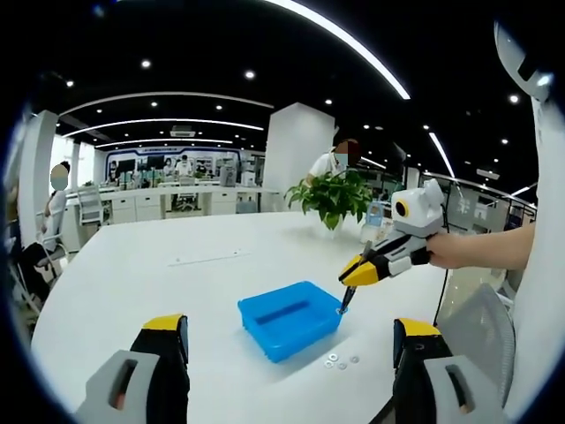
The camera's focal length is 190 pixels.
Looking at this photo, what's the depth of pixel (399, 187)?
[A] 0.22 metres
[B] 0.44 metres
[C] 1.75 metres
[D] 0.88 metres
[C]

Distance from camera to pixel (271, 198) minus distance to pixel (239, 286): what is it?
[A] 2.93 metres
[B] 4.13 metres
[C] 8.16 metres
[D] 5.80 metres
[A]

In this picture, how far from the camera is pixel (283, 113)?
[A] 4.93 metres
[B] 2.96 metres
[B]

